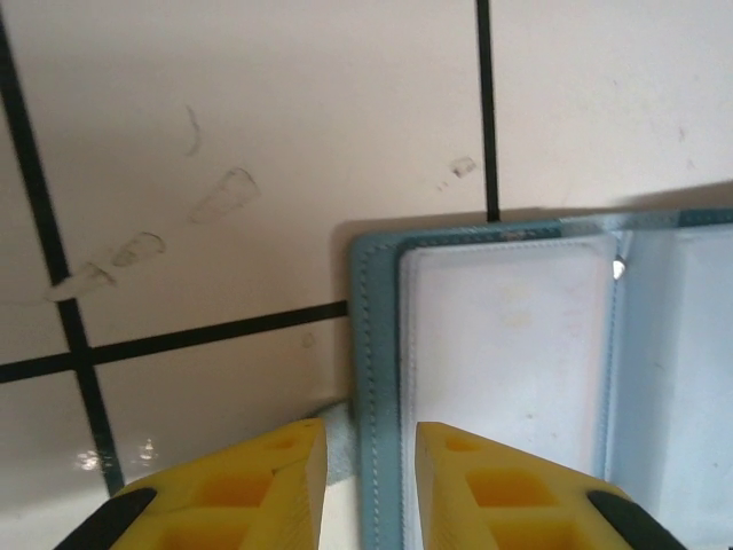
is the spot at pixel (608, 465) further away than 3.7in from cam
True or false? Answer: True.
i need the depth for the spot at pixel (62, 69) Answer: 8.4cm.
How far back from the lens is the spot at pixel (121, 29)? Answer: 8.6cm.
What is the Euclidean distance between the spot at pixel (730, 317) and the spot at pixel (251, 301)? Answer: 13.5cm.
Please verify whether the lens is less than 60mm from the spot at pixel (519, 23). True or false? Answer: False.
